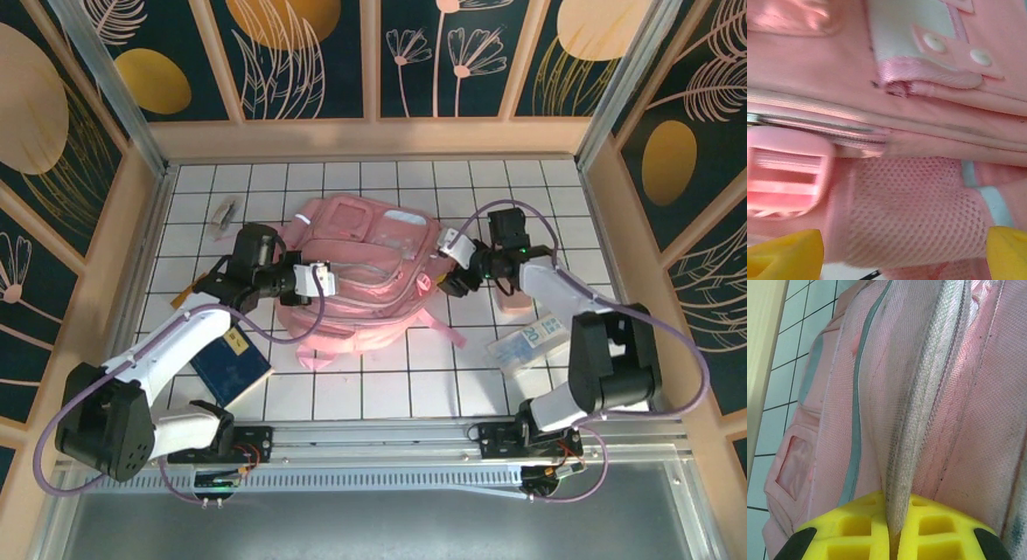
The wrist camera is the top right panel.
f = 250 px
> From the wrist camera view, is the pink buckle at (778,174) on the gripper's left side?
Yes
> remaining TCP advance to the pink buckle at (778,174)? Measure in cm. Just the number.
1.4
